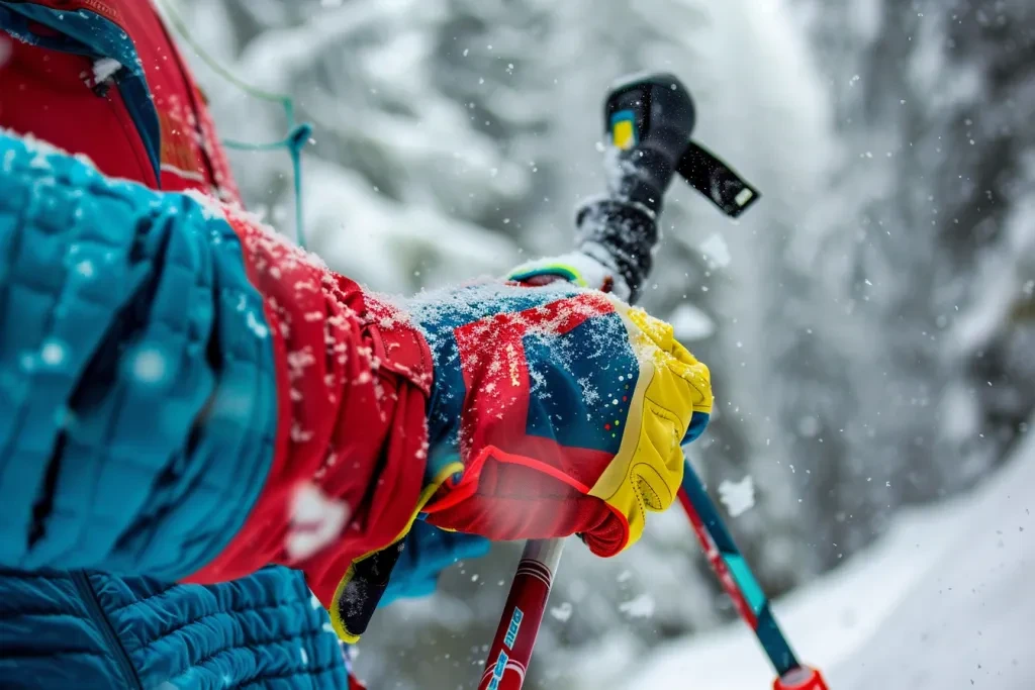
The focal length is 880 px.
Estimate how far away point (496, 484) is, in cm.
38.5
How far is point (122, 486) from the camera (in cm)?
27.8
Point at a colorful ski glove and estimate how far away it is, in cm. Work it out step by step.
Position in the image: (556, 413)
Edge pixels: (404, 307), (680, 475)
Apparent span = sqrt((680 - 404)^2 + (475 - 307)^2) = 323 px
True span: about 14.9 cm
Depth = focal length * true span / apparent span = 880 * 14.9 / 323 = 40.6 cm
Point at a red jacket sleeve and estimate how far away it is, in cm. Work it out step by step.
Position in the image: (333, 422)
Edge pixels: (326, 602), (330, 270)
Apparent span = sqrt((330 - 326)^2 + (602 - 270)^2) = 332 px
True span: about 12.4 cm
Depth = focal length * true span / apparent span = 880 * 12.4 / 332 = 32.9 cm
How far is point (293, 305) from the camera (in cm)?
31.6
